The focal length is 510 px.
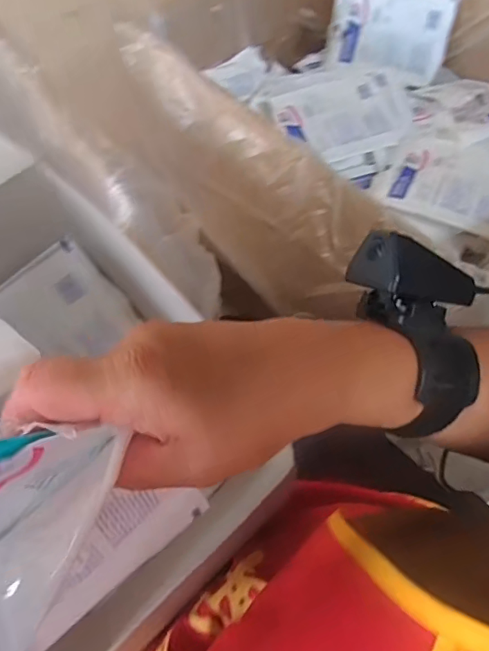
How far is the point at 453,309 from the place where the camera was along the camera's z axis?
529 mm

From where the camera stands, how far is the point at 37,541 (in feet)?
0.67

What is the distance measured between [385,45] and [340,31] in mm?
80

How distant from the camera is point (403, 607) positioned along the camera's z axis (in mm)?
188

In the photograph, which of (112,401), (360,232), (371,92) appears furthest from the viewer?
(371,92)

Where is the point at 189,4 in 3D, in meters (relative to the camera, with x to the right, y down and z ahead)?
(-0.074, -0.433, 0.683)

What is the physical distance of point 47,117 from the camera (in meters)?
0.58

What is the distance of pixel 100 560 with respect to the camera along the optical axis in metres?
0.27

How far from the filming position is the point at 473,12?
767 mm

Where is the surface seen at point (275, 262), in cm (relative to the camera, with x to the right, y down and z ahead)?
(4.1, -8.2, 66.4)

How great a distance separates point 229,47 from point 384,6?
26.0 centimetres

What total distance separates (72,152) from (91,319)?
209 millimetres

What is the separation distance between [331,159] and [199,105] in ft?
0.72

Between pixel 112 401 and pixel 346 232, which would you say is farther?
pixel 346 232

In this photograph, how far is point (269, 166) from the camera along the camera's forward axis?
0.61 m

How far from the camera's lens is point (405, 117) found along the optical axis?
0.75m

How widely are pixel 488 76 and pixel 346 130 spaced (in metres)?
0.28

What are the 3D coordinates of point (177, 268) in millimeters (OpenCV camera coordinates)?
(-68, -59, 522)

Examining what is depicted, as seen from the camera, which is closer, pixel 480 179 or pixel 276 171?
pixel 276 171

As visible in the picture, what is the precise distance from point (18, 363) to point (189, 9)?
0.63m

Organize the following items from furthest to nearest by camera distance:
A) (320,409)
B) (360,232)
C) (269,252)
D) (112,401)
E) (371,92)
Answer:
1. (371,92)
2. (269,252)
3. (360,232)
4. (320,409)
5. (112,401)

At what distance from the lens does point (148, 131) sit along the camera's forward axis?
63.8cm

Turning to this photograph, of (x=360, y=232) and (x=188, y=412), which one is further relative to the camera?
(x=360, y=232)
